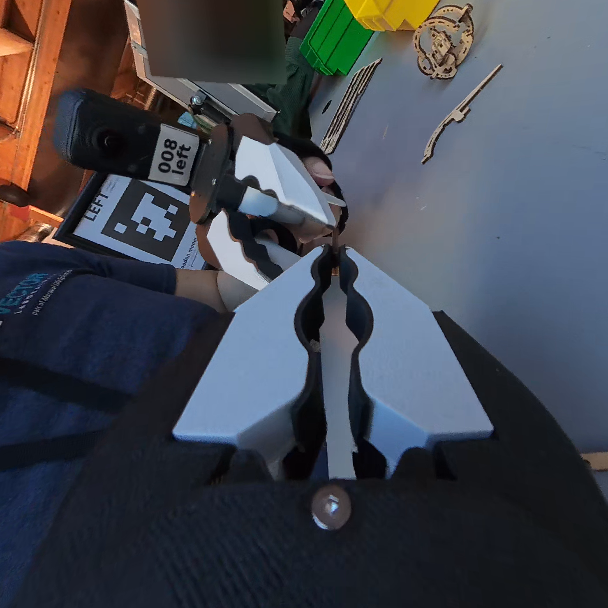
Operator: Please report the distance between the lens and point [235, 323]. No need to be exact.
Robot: In camera coordinates, point [235, 323] has a depth of 4 inches.
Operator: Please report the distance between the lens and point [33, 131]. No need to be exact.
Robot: In camera coordinates, point [33, 131] has a depth of 184 inches.
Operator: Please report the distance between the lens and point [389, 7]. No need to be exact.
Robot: In camera coordinates, point [389, 7] has a depth of 14 inches.
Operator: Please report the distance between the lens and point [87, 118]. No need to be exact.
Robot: In camera coordinates, point [87, 118] has a depth of 8 inches.
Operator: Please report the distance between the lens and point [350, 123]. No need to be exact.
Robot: In camera coordinates, point [350, 123] has a depth of 19 inches.
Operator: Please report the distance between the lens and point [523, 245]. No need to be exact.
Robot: In camera coordinates, point [523, 245] has a depth of 6 inches.
